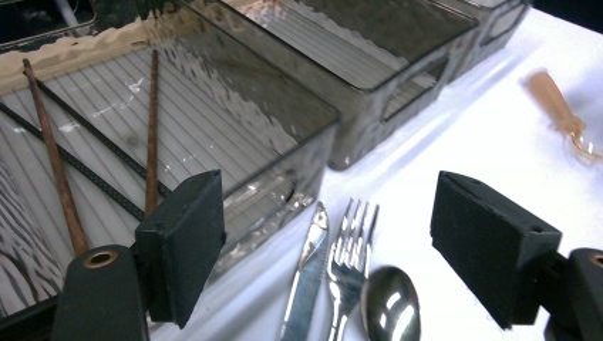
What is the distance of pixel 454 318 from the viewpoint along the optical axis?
0.587ft

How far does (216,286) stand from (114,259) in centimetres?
12.4

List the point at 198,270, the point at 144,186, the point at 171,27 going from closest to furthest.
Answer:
the point at 198,270 < the point at 144,186 < the point at 171,27

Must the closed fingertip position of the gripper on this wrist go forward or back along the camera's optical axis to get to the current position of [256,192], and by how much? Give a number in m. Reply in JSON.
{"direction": "forward", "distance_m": 0.030}

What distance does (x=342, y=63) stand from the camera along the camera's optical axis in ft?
1.068

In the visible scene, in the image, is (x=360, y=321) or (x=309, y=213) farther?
(x=309, y=213)

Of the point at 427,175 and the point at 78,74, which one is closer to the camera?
the point at 427,175

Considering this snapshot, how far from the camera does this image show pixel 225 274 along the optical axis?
182mm

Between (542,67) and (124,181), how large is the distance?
17.72 inches

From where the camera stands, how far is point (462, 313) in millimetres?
182

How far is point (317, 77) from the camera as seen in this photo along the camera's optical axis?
0.191 metres

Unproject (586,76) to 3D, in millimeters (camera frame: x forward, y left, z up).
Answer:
(356, -331, 110)

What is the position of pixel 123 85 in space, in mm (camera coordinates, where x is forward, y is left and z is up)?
(271, 158, 75)

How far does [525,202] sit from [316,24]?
286 mm

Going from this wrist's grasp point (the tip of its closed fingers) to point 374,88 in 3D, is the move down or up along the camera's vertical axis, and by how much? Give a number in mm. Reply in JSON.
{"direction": "up", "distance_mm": 55}

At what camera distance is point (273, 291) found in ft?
0.587

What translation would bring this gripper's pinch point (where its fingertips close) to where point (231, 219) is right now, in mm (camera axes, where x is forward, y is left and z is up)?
(29, 42, -15)

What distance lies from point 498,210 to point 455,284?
14.2 cm

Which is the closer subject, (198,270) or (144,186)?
(198,270)

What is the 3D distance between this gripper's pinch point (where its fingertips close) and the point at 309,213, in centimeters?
10.1

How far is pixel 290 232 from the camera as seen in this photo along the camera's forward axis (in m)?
0.203

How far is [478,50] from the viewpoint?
0.312 meters

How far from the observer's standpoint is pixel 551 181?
252mm

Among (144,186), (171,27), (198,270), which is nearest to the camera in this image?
(198,270)

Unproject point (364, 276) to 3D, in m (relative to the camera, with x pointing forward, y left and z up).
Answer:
(0.189, -0.039, -0.065)

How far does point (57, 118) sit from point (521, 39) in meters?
0.518

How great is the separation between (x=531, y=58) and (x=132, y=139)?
17.39 inches
